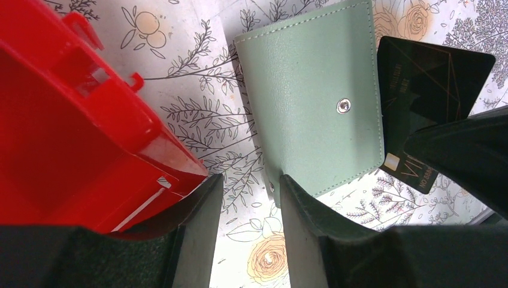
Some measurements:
Which direction, right or left, do you sweep the stowed card @ (432, 75) to get it farther from the gripper, as the camera sees it?
Answer: right
Is less or more of the red plastic bin @ (90, 148) found on the photo's right half than on its left half?
Answer: less
